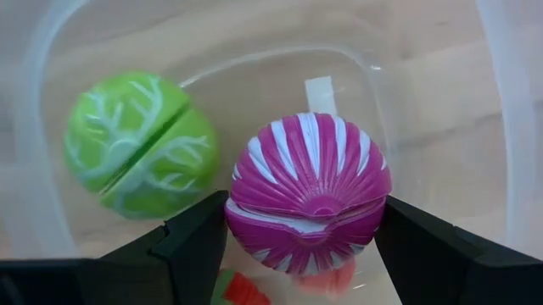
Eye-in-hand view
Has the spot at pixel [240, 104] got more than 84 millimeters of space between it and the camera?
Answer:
yes
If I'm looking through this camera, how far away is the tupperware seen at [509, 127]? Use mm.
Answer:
It's 139 millimeters away.
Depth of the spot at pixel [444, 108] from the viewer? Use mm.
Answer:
It's 136 millimeters away.
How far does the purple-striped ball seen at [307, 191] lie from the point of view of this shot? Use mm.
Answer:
It's about 76 millimeters away.
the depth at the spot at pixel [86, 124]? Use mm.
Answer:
About 86 millimeters.
